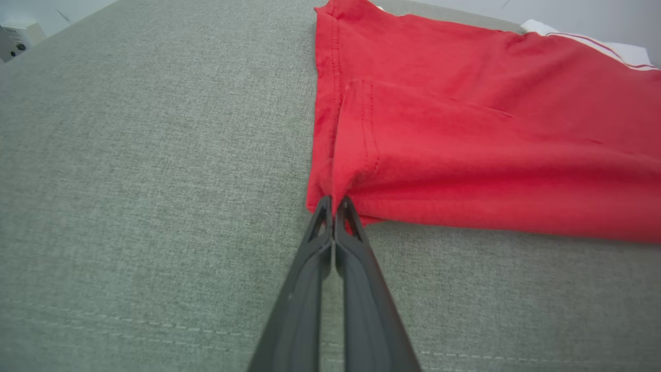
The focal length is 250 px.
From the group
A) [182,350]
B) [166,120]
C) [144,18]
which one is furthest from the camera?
[144,18]

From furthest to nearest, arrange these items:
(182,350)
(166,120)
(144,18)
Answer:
(144,18) → (166,120) → (182,350)

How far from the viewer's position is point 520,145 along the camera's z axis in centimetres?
15.3

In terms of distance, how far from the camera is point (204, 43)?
196mm

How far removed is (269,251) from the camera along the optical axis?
122mm

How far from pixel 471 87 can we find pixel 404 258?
0.15 meters

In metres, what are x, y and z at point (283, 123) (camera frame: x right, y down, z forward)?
(-0.028, -0.035, 0.155)

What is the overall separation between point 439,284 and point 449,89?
0.458 feet

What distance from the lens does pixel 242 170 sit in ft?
0.45

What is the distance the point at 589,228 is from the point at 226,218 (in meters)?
0.20

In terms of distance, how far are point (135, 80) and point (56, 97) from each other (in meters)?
0.05

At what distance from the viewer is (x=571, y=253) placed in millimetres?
134

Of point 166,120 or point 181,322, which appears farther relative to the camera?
point 166,120

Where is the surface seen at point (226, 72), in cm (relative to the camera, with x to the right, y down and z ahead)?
(-7.2, -7.6, 17.6)

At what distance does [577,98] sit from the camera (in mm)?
189

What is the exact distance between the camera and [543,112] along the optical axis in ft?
0.60

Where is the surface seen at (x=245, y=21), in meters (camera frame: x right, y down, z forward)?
(-0.076, -0.143, 0.223)

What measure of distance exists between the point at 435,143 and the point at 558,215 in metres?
0.08

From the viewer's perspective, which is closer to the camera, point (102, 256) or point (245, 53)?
point (102, 256)

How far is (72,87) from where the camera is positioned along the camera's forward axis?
0.16 metres

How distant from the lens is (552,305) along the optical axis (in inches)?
4.81

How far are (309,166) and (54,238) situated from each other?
130 mm

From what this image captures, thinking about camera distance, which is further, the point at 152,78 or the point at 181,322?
the point at 152,78
